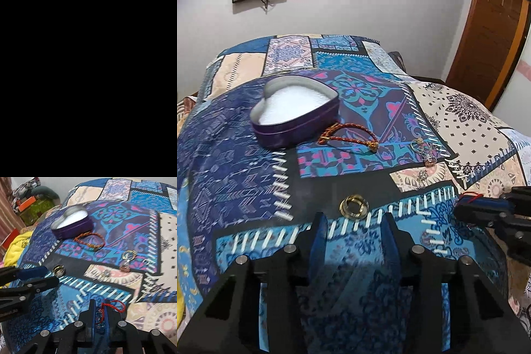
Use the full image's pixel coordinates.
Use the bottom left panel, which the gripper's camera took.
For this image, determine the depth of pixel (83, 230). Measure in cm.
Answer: 23 centimeters
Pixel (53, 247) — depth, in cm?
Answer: 24 centimeters
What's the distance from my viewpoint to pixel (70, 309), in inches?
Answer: 5 inches
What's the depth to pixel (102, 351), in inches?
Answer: 3 inches
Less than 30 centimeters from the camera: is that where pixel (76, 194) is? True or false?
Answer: False
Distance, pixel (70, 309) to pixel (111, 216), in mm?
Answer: 206 millimeters
